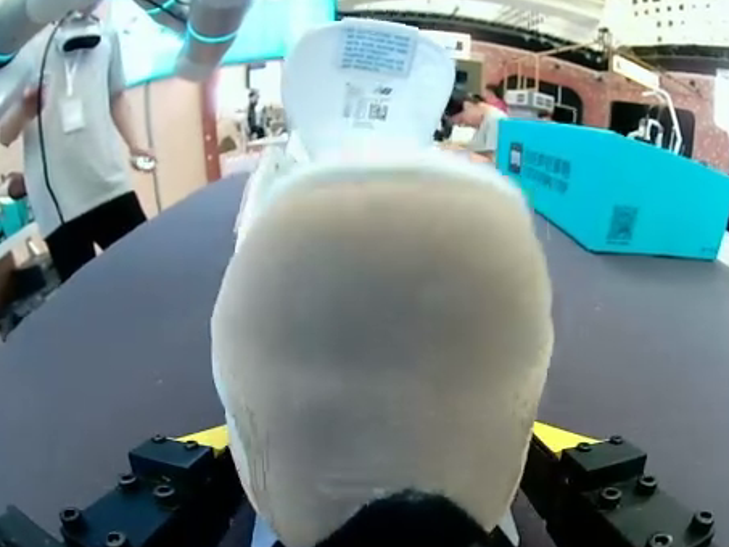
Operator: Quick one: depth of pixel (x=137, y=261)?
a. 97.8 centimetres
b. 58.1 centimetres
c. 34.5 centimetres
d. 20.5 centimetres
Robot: c
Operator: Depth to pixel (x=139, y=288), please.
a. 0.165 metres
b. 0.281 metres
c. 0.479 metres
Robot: b
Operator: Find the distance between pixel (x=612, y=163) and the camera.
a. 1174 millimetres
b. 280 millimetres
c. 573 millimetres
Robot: b
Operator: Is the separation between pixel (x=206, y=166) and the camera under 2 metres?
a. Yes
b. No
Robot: b
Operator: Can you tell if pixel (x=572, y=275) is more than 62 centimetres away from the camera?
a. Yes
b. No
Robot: b
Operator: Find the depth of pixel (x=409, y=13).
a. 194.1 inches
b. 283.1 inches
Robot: a
